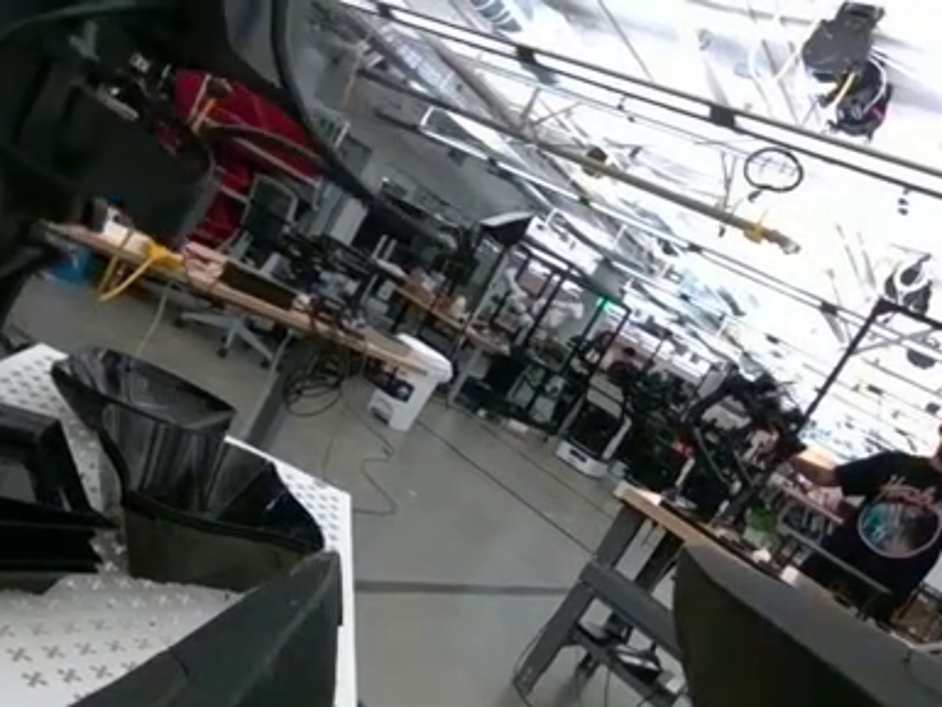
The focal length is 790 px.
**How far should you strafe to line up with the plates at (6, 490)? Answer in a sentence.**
The sideways correction needed to align the end effector with the plates at (6, 490) is 0.149 m left.

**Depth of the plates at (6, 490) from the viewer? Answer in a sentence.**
The plates at (6, 490) appear at a camera distance of 0.260 m.

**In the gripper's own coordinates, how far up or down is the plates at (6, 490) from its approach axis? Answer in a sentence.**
The TCP, moving up or down in gripper coordinates to center on the plates at (6, 490), needs to go 0.050 m down.

